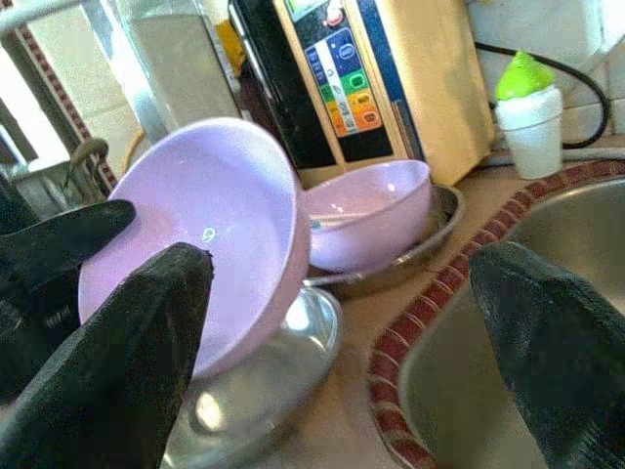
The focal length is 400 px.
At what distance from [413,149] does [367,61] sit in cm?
9.6

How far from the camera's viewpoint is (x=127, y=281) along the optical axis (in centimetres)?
7.2

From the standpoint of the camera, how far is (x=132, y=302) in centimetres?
6.7

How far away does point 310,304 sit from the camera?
27.4 centimetres

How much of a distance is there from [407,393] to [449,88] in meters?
0.29

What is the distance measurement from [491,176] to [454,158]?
0.209 ft

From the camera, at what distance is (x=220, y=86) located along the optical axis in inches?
17.81

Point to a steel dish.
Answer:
(430, 235)

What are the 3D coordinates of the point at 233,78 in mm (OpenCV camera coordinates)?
(-94, -181, 468)

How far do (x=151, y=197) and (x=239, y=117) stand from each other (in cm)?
24.5

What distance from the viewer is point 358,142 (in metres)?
0.43

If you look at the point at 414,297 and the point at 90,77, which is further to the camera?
the point at 90,77

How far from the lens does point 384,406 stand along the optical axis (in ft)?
0.69

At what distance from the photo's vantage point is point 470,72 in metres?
0.41

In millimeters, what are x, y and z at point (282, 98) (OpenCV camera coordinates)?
(-37, -165, 490)

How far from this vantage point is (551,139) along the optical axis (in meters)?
0.36

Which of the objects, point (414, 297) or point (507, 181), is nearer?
point (414, 297)

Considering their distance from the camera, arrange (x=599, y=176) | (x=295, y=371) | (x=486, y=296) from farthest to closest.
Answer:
(x=599, y=176) > (x=295, y=371) > (x=486, y=296)
